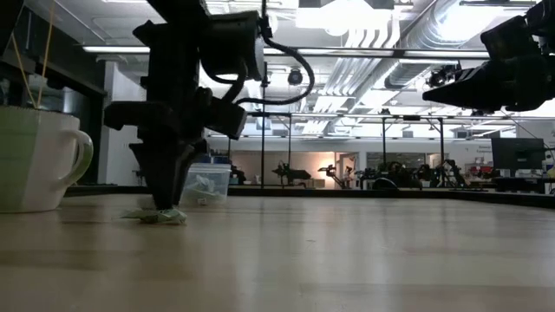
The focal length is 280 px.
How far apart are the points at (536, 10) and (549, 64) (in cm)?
9.2
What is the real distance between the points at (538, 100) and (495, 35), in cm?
11.8
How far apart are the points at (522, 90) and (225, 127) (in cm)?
33.1
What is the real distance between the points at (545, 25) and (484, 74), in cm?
7.7
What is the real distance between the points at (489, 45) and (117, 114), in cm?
48.2
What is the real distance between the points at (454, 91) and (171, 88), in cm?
37.7
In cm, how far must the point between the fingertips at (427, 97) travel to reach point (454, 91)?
3.6
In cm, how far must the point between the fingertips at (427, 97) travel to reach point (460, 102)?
4.3
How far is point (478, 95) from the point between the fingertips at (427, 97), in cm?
6.3
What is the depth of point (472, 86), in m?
0.393
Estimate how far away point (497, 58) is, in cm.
40.2
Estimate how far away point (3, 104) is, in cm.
39.6
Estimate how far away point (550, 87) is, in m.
0.365
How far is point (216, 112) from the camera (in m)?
0.303
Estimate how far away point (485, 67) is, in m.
0.371
